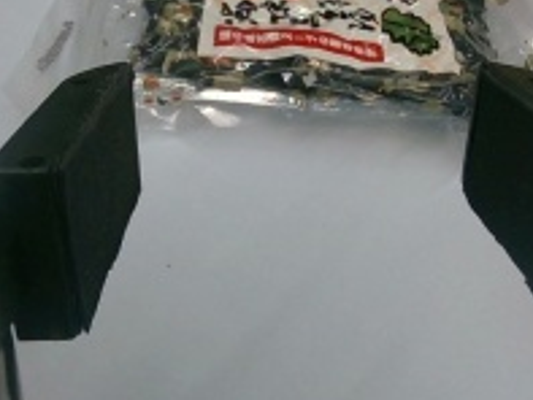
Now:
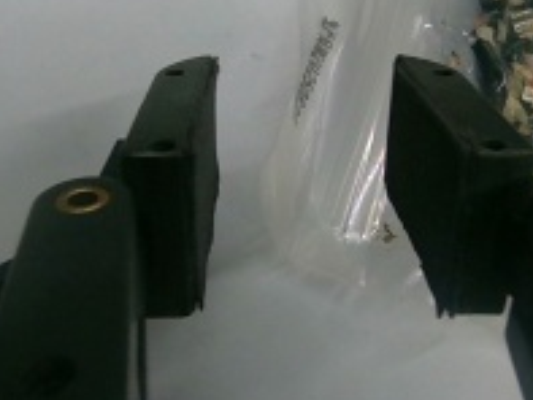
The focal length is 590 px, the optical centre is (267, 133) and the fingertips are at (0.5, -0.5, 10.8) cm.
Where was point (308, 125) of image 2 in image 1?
[52, 71]
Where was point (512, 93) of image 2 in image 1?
[164, 19]
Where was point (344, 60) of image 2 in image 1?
[76, 37]
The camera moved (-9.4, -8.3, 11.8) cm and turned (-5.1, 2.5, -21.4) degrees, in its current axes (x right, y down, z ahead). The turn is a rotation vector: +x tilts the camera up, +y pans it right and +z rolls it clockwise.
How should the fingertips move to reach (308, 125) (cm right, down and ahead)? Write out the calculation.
In image 1: (52, 71)
Lens distortion: small
Without the rotation = (52, 71) rotated by (5.1, -2.5, 21.4) degrees = (67, -65)
Shift in x = 67 - 308 = -241 px
Pixels from centre = 67 - 267 = -200 px
Depth = (focal length · move right - pixels from centre · move ahead) / shift = (590 · (-9.4) - (-200) · 11.8) / (-241) = (-5546 - (-2360)) / (-241) = -3186 / (-241) = 13.2 cm
Right of the camera = (x - centre x) · depth / focal length = (308 - 267) · 13.2 / 590 = 0.9 cm
Down from the camera = (y - centre y) · depth / focal length = (125 - 133) · 13.2 / 590 = -0.2 cm
From the fingertips = (right, down, depth) - fingertips = (0.9, -0.2, 13.2) - (0.5, -0.5, 10.8) = (0.4, 0.3, 2.4) cm
Would the fingertips close on that exact spot? no
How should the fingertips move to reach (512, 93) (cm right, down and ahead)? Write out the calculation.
In image 1: (164, 19)
Lens distortion: small
Without the rotation = (164, 19) rotated by (5.1, -2.5, 21.4) degrees = (195, -72)
Shift in x = 195 - 512 = -317 px
Pixels from centre = 195 - 267 = -72 px
Depth = (focal length · move right - pixels from centre · move ahead) / shift = (590 · (-9.4) - (-72) · 11.8) / (-317) = (-5546 - (-849.6)) / (-317) = -4696.4 / (-317) = 14.8 cm
Right of the camera = (x - centre x) · depth / focal length = (512 - 267) · 14.8 / 590 = 6.1 cm
Down from the camera = (y - centre y) · depth / focal length = (93 - 133) · 14.8 / 590 = -1.0 cm
From the fingertips = (right, down, depth) - fingertips = (6.1, -1.0, 14.8) - (0.5, -0.5, 10.8) = (5.6, -0.5, 4.0) cm
Would the fingertips close on that exact spot? no
